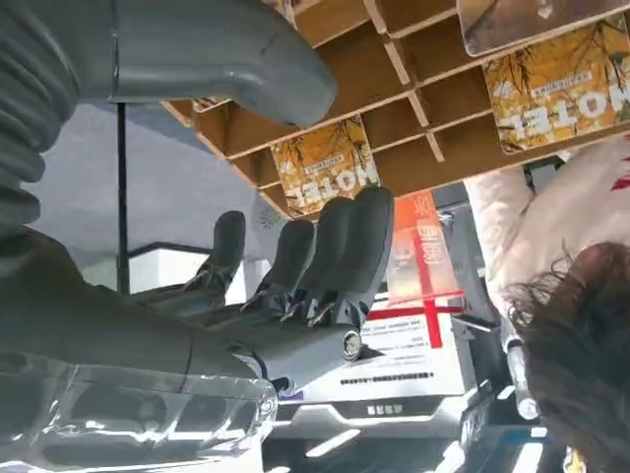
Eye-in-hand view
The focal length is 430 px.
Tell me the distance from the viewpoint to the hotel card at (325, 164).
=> about 8.9 inches
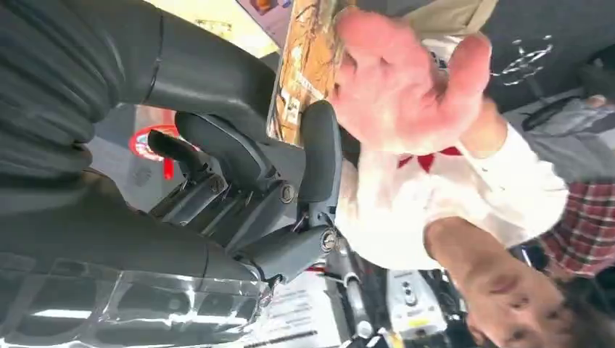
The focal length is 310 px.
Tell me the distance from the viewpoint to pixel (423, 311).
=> about 60.4 inches
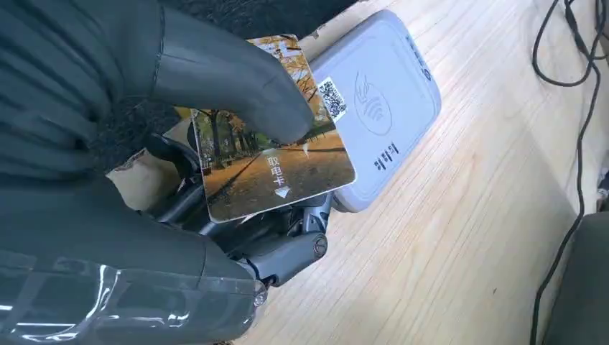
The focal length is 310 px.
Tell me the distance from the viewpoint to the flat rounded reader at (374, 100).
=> about 7.5 inches
